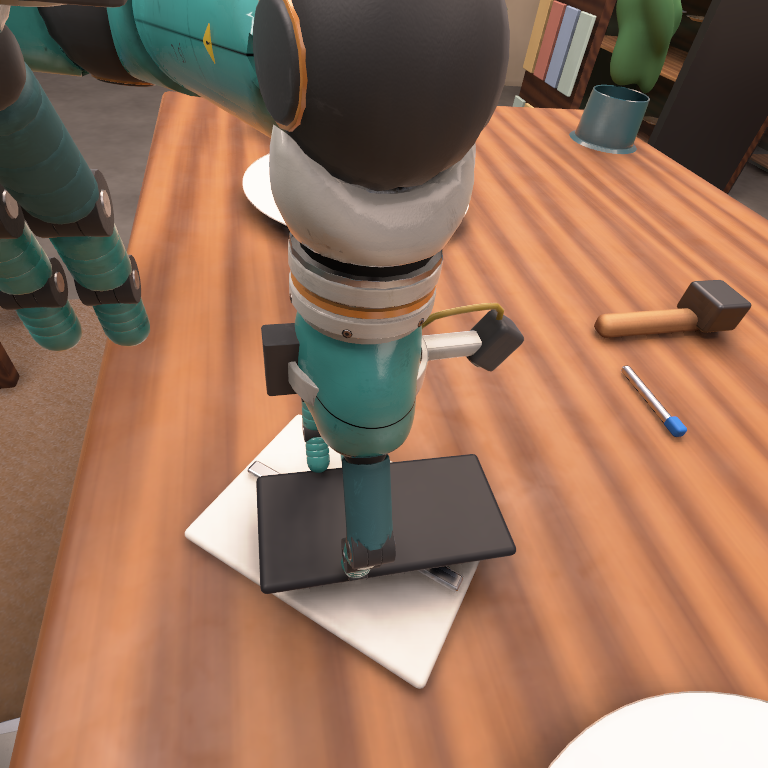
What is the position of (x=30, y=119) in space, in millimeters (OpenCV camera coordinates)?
(-69, -51, 96)

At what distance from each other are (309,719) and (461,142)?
28.8 centimetres

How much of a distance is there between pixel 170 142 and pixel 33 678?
780 millimetres

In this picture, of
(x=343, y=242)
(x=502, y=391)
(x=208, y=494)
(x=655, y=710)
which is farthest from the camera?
(x=502, y=391)

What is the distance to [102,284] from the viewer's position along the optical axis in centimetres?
15.4

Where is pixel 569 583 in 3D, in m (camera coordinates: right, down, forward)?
(0.127, 0.136, 0.339)

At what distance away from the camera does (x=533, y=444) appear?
0.425 meters

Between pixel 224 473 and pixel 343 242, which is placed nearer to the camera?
pixel 343 242

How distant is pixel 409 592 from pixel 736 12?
2.919 m

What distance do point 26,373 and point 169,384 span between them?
1220 mm

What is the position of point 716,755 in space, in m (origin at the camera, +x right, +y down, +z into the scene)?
(0.174, 0.195, 0.260)

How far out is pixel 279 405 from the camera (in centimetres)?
42.6

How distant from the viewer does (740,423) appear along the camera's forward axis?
470 mm

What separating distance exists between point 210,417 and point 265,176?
437 mm

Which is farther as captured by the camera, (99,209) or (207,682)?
(207,682)

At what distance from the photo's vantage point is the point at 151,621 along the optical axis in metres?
0.295

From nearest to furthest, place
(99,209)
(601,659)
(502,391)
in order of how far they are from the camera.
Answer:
(99,209)
(601,659)
(502,391)

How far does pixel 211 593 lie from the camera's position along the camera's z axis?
310mm

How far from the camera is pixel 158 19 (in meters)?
0.222

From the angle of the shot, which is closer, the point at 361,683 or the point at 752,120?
the point at 361,683

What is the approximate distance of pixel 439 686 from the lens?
286 mm

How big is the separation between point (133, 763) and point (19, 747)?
0.193ft

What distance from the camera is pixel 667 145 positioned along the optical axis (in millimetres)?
2506
